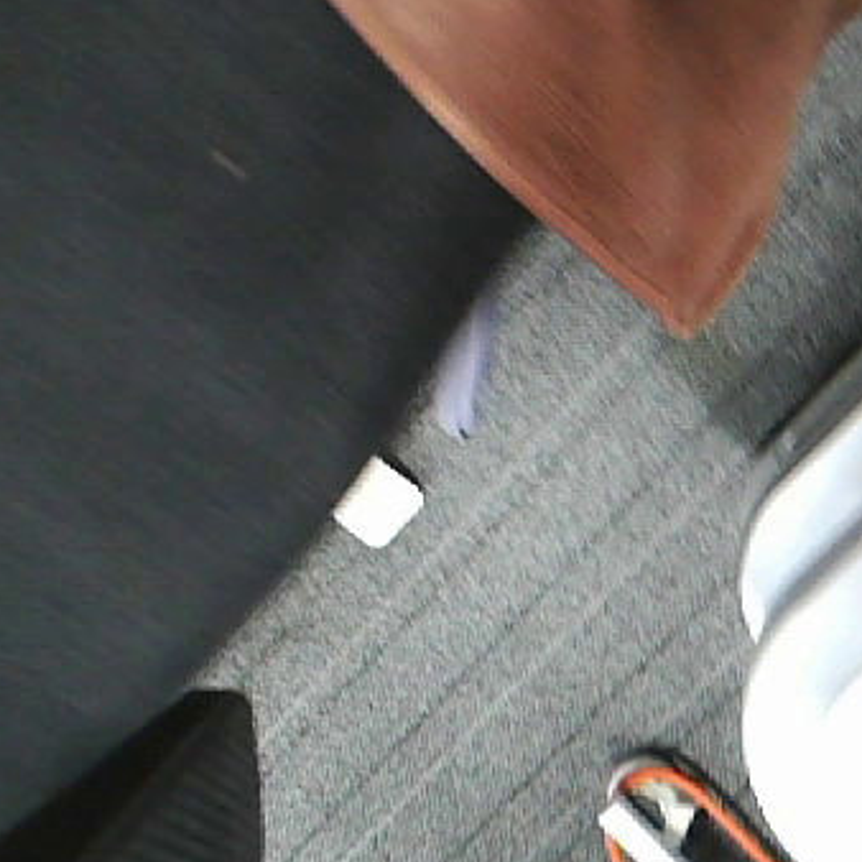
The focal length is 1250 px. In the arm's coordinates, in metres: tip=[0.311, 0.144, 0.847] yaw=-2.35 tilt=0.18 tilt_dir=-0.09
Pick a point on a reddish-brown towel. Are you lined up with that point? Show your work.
Reddish-brown towel: at (618, 44)
Going straight down, the gripper lands at: (645, 483)
Error right in the picture ≈ -0.008 m
Error up in the picture ≈ 0.078 m
Picture right, in the arm's axes = (cos(yaw), sin(yaw)) = (cos(-2.35), sin(-2.35)) = (-0.703, -0.711)
Picture up, in the arm's axes = (-sin(yaw), cos(yaw)) = (0.711, -0.703)
Move = error right · picture right + error up · picture up = -0.008 · (-0.703, -0.711) + 0.078 · (0.711, -0.703) = (0.061, -0.049) m
New position = tip + move = (0.311, 0.144) + (0.061, -0.049) = (0.372, 0.095) m
Length of the move = √(0.061² + (-0.049)²) = 0.078 m
Lined up (within 0.02 m)? 0.078 ≥ 0.02, so no
